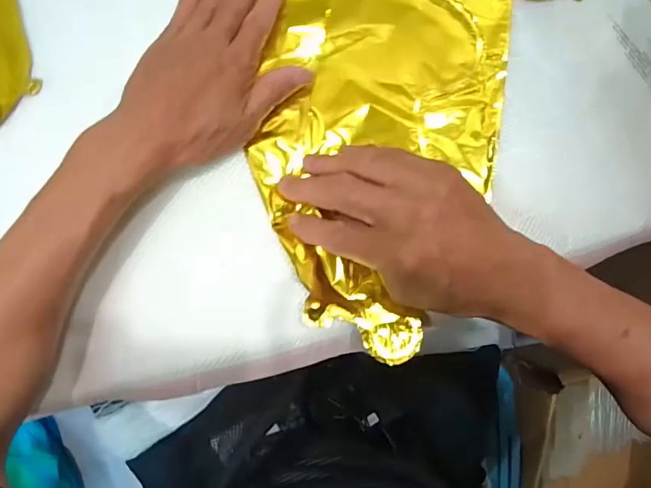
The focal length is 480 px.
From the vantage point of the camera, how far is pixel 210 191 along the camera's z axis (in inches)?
12.53

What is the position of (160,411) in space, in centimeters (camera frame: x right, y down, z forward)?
(-18.1, 18.5, 48.1)

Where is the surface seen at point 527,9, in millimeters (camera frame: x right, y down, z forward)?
(176, -199, 342)

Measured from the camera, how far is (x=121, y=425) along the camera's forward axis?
47.6cm

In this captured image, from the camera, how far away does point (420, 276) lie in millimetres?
260

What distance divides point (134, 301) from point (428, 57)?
28.0cm

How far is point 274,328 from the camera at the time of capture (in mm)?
317

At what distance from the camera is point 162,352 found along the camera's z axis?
30.9 cm

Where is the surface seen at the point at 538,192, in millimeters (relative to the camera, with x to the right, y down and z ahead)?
(160, -40, 331)

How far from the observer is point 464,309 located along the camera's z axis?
10.87 inches

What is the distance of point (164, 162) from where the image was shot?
278mm

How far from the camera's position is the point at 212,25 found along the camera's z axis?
0.313 metres

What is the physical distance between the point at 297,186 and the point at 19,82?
24.8 cm

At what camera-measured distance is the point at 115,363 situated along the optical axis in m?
0.306
